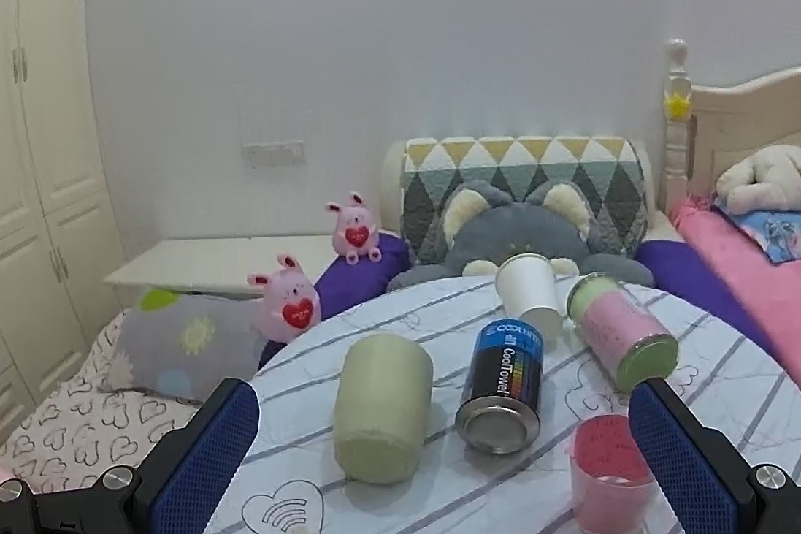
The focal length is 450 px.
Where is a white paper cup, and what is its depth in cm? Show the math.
Location: (529, 294)
Edges: (502, 306), (557, 293)
Span in pixels = √((557 - 502)² + (306 - 293)²) = 57 px
Physical span ≈ 6.0 cm
Distance = focal length × physical span / span in pixels = 450 × 6.0 / 57 = 47.4 cm
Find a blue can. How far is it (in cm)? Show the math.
Location: (504, 386)
Edges: (464, 385), (540, 388)
Span in pixels = √((540 - 464)² + (388 - 385)²) = 76 px
Physical span ≈ 5.9 cm
Distance = focal length × physical span / span in pixels = 450 × 5.9 / 76 = 34.9 cm
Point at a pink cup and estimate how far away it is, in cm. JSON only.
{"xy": [610, 478], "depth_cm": 23.5}
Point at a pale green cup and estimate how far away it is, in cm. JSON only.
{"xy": [382, 416], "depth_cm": 29.8}
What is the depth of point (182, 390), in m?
0.983
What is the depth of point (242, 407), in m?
0.098
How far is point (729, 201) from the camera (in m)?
1.047
